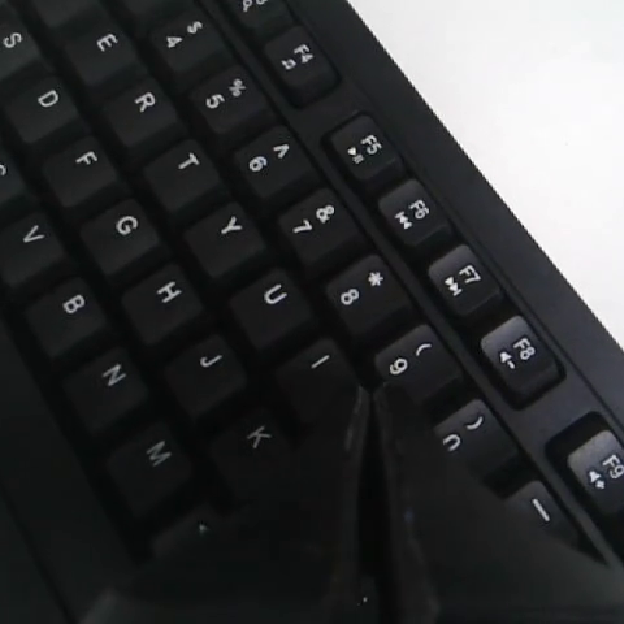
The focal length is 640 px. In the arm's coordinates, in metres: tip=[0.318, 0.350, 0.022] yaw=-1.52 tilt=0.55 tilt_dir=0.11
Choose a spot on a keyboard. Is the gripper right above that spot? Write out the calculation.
Keyboard: pixel (204, 234)
Spot straight below the gripper: (370, 462)
Offset right in the image ≈ -0.038 m
Offset up in the image ≈ 0.048 m
Image right, in the arm's axes = (cos(yaw), sin(yaw)) = (cos(-1.52), sin(-1.52)) = (0.051, -0.999)
Image up, in the arm's axes = (-sin(yaw), cos(yaw)) = (0.999, 0.051)
Move = offset right × image right + offset up × image up = -0.038 × (0.051, -0.999) + 0.048 × (0.999, 0.051) = (0.046, 0.040) m
Goal = tip + move = (0.318, 0.350) + (0.046, 0.040) = (0.364, 0.390) m
Length of the move = √(0.046² + 0.040²) = 0.061 m
Lined up (within 0.02 m)? 0.061 ≥ 0.02, so no
